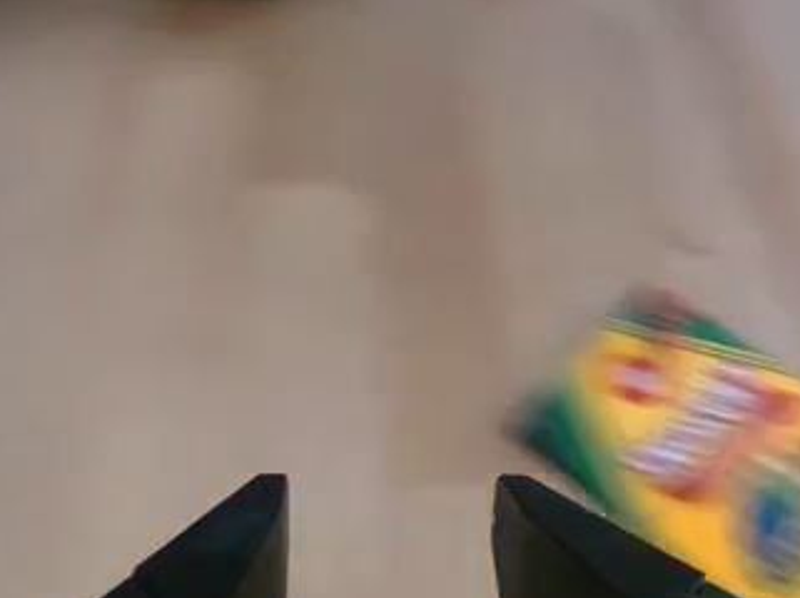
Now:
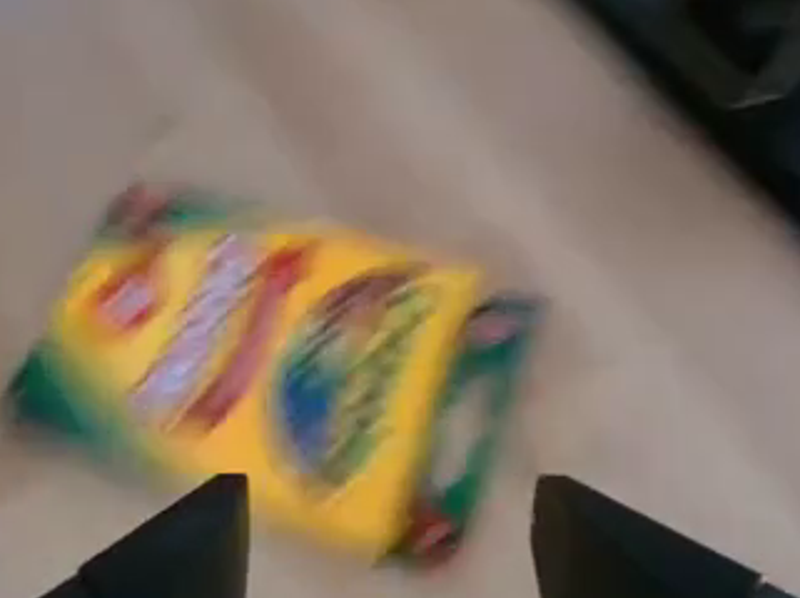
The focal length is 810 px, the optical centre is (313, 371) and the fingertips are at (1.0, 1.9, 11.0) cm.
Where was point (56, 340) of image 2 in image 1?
[568, 387]
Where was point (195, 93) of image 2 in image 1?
[713, 227]
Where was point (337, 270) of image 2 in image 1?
out of view
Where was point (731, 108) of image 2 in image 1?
out of view
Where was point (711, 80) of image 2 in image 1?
out of view
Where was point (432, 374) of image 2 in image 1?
out of view
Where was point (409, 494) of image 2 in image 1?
out of view
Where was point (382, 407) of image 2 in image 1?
out of view
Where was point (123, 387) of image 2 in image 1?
[619, 443]
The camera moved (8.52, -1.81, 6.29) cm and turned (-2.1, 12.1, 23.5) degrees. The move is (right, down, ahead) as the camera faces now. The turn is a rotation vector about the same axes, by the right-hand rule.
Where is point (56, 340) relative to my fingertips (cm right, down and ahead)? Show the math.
Match in image 1: (568, 387)
Lens distortion: small
Corrected for the turn = (568, 387) rotated by (2.1, -12.1, -23.5) degrees = (374, 293)
Shift in x = 374 - 56 = 318 px
Pixels from centre = 374 - 313 = 61 px
Depth = (focal length × move right - pixels from centre × move ahead) / shift = (810 × 8.52 - 61 × 6.29) / 318 = (6901.2 - 383.69) / 318 = 6517.51 / 318 = 20.5 cm
Right of the camera = (x - centre x) × depth / focal length = (56 - 313) × 20.5 / 810 = -6.5 cm
Down from the camera = (y - centre y) × depth / focal length = (340 - 371) × 20.5 / 810 = -0.8 cm
From the fingertips = (right, down, depth) - fingertips = (-6.5, -0.8, 20.5) - (1.0, 1.9, 11.0) = (-7.5, -2.7, 9.5) cm
Between the fingers? no
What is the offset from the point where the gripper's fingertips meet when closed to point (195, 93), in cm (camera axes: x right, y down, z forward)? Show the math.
Match in image 1: (713, 227)
Lens distortion: small
Corrected for the turn = (713, 227) rotated by (2.1, -12.1, -23.5) degrees = (436, 101)
Shift in x = 436 - 195 = 241 px
Pixels from centre = 436 - 313 = 123 px
Depth = (focal length × move right - pixels from centre × move ahead) / shift = (810 × 8.52 - 123 × 6.29) / 241 = (6901.2 - 773.67) / 241 = 6127.53 / 241 = 25.4 cm
Right of the camera = (x - centre x) × depth / focal length = (195 - 313) × 25.4 / 810 = -3.7 cm
Down from the camera = (y - centre y) × depth / focal length = (93 - 371) × 25.4 / 810 = -8.7 cm
From the fingertips = (right, down, depth) - fingertips = (-3.7, -8.7, 25.4) - (1.0, 1.9, 11.0) = (-4.7, -10.6, 14.4) cm
Between the fingers? no
